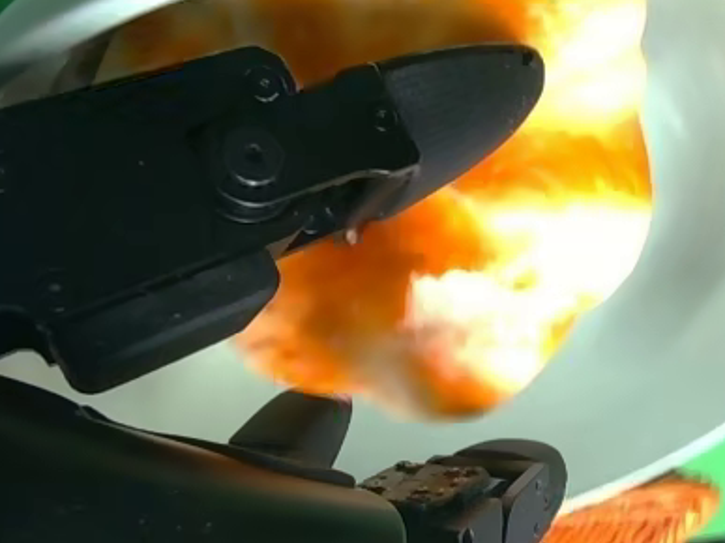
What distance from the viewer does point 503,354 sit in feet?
0.469

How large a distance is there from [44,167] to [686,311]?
20.4 centimetres

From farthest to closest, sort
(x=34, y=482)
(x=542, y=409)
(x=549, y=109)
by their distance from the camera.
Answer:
(x=542, y=409) > (x=549, y=109) > (x=34, y=482)

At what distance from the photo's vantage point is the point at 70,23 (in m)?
0.089

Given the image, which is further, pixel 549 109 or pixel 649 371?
pixel 649 371

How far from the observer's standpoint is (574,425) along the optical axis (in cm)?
24.3

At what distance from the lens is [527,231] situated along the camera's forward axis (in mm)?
132

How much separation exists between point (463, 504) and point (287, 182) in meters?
0.059

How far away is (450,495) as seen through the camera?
110mm

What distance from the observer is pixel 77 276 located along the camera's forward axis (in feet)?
0.234

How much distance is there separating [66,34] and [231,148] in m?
0.027

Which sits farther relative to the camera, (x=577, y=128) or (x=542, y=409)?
(x=542, y=409)

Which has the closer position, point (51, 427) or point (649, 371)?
point (51, 427)

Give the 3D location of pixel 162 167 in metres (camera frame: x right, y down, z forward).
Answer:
(-0.021, -0.011, 0.079)

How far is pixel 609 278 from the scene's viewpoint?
14.1 centimetres

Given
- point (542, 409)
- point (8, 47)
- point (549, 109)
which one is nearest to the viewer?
point (8, 47)

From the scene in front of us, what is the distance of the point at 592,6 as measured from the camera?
0.120m

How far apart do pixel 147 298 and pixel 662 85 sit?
16.3 cm

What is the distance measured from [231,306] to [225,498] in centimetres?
2.2

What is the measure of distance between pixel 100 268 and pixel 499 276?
0.082m

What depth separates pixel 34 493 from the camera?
55 mm

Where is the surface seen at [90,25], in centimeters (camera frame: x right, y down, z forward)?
(-3.1, -2.8, 9.0)

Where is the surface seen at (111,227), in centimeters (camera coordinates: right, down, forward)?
(-2.4, -0.4, 7.4)
